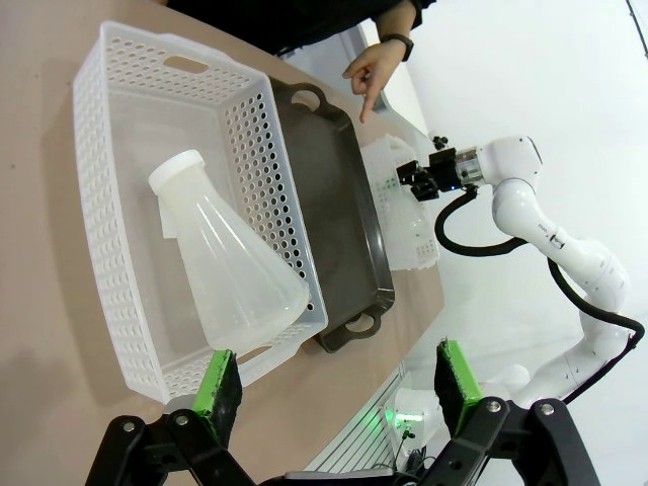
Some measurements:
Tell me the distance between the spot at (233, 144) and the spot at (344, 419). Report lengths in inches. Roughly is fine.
about 16 inches
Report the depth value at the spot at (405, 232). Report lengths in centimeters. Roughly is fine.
about 72 centimeters
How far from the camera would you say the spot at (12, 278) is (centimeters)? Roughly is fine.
about 19 centimeters
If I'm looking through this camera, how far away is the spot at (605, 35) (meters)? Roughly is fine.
about 1.14 meters
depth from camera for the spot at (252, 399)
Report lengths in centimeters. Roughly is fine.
about 37 centimeters
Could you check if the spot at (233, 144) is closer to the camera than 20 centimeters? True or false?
false
